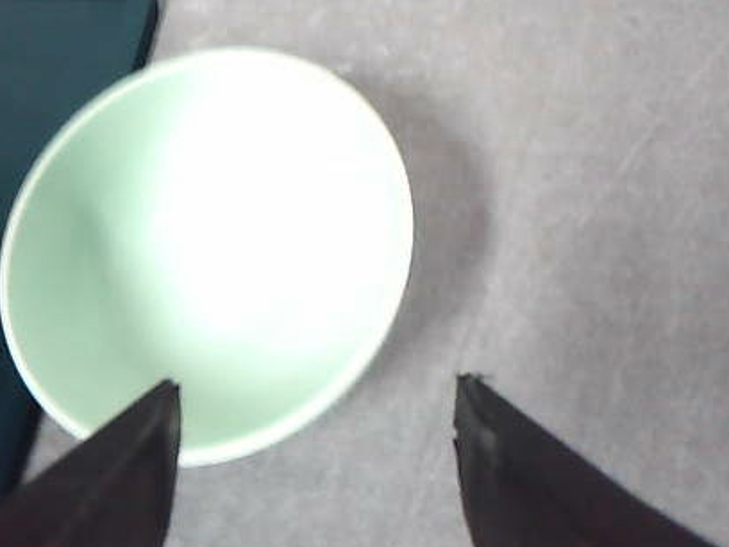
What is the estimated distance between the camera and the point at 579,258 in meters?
0.286

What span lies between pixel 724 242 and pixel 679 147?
38 millimetres

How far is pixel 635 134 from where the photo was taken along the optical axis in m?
0.297

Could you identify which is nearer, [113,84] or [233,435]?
[233,435]

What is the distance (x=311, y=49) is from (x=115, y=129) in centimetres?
9.3

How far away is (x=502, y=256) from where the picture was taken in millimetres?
291

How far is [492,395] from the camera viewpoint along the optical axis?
0.121 metres

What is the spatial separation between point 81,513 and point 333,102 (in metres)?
0.207

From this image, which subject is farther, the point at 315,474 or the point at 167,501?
the point at 315,474

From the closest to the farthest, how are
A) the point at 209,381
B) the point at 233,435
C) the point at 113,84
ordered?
the point at 233,435 → the point at 209,381 → the point at 113,84

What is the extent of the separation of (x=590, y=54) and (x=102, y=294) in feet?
0.679

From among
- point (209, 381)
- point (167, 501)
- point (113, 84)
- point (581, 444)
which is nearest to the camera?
point (167, 501)

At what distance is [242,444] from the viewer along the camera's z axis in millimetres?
236

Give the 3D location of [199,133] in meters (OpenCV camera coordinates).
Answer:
(-0.064, -0.054, 0.307)

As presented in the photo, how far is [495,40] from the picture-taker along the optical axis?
32.0cm

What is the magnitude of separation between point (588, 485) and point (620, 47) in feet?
0.827

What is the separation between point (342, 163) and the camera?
0.962 feet

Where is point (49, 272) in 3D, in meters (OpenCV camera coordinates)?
(-0.110, 0.000, 0.278)

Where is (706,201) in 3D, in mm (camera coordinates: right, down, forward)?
(117, -25, 284)

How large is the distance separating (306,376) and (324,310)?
39mm

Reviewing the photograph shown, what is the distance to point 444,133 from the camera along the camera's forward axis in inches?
12.24

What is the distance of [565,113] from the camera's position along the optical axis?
0.999 ft

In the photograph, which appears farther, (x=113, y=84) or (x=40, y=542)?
(x=113, y=84)
